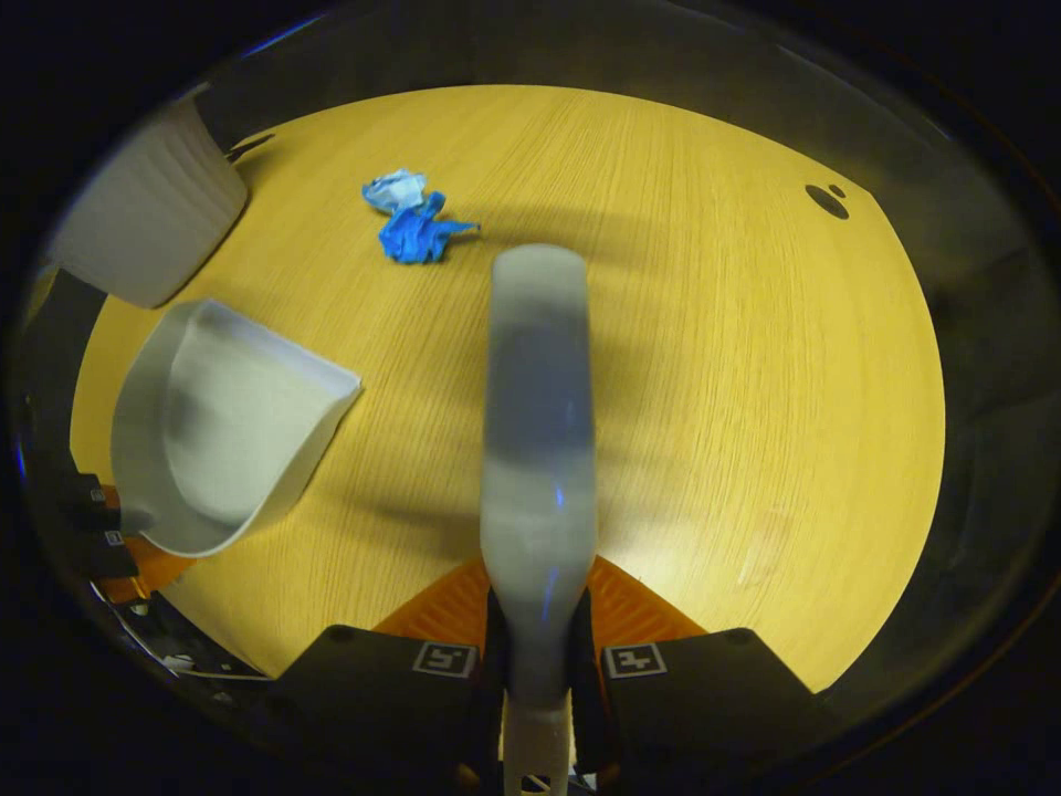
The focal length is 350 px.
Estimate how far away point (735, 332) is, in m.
0.192
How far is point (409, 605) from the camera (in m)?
0.091
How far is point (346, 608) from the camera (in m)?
0.165
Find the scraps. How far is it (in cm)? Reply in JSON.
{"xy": [411, 221], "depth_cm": 18.3}
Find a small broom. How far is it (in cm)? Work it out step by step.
Location: (538, 420)
Edges: (481, 520), (595, 520)
Span in the image = 595 - 481 = 114 px
True span ≈ 3.5 cm
Depth = focal length * true span / span in the image = 350 * 3.5 / 114 = 10.7 cm
